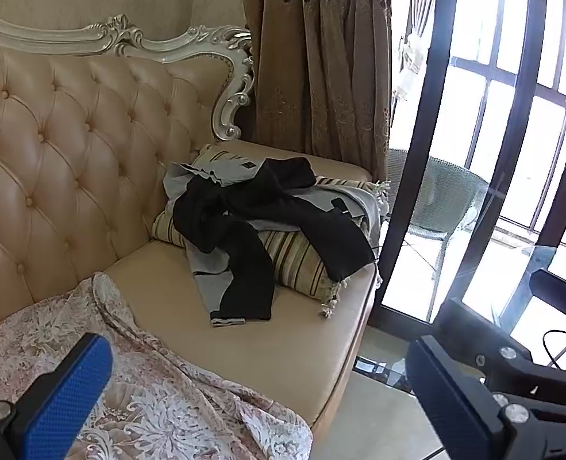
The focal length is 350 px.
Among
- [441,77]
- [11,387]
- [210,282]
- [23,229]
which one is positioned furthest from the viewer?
[441,77]

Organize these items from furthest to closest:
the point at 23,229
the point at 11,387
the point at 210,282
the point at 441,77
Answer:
the point at 441,77 → the point at 210,282 → the point at 23,229 → the point at 11,387

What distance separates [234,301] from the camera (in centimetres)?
74.9

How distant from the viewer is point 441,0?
966 mm

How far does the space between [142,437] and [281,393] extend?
0.242 meters

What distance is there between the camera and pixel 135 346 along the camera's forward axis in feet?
1.927

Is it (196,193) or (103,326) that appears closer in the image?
(103,326)

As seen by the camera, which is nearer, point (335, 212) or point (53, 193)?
point (53, 193)

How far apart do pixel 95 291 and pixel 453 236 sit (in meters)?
1.278

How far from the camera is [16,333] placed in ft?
1.815

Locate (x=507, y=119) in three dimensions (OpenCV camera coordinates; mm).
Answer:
(777, -381, 1001)

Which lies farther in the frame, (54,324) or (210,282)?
(210,282)

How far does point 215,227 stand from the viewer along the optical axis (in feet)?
2.871

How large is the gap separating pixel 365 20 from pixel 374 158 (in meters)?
0.467

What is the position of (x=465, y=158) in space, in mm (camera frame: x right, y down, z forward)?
(697, -271, 1206)

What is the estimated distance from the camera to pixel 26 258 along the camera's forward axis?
1.988 feet

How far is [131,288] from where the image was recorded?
0.749 metres

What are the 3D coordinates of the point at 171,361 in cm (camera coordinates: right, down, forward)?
(-19.3, 23.0, 56.7)

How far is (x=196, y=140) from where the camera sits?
117.8cm

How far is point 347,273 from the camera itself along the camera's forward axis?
863mm

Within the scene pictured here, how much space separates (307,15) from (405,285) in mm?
1143

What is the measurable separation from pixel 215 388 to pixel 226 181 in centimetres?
57.9

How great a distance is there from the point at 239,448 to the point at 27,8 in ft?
4.100
